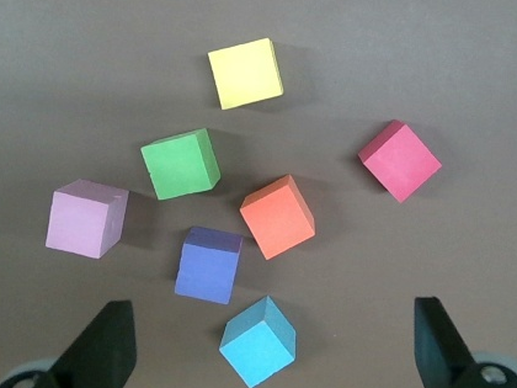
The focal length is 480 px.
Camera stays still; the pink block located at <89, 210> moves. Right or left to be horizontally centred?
Right.

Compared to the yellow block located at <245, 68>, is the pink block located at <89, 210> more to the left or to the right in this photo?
Left.

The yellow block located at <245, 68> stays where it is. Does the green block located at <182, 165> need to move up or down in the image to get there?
Up.

